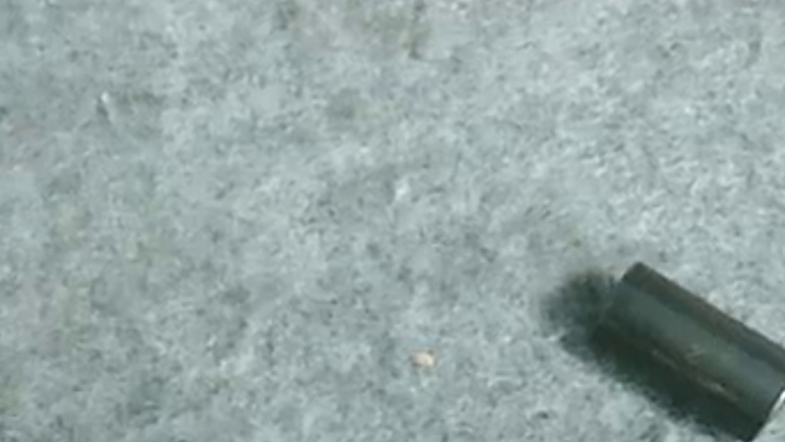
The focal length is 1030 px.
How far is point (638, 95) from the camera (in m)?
0.212
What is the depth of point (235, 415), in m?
0.185
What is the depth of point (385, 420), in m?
0.185
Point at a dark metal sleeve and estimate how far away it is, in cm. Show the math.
Location: (710, 360)
Opposite edges: (609, 302), (778, 404)
Apparent size = √((778 - 609)² + (404 - 302)²) = 197 px
True size ≈ 3.3 cm
Depth = focal length × true size / apparent size = 1030 × 3.3 / 197 = 17.3 cm
